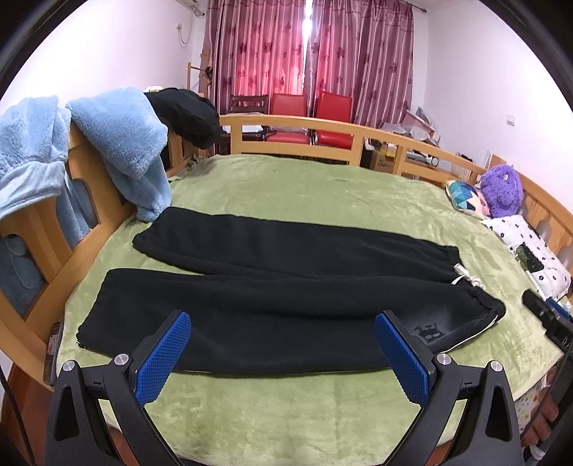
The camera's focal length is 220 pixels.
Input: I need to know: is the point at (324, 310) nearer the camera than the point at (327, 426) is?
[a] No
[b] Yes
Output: a
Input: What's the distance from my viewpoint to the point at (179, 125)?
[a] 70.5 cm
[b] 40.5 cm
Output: a
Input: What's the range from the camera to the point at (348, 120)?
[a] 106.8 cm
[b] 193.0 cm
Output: b
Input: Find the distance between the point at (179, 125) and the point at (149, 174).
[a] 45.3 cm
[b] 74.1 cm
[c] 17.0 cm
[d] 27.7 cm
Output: d
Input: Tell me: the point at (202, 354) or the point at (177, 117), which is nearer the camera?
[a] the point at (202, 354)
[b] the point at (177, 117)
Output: a
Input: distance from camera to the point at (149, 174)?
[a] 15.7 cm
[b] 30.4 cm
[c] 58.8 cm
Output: c
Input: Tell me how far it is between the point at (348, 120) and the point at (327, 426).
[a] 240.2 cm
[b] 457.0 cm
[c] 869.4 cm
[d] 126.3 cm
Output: a
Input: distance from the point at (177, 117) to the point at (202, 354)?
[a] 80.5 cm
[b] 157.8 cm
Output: a
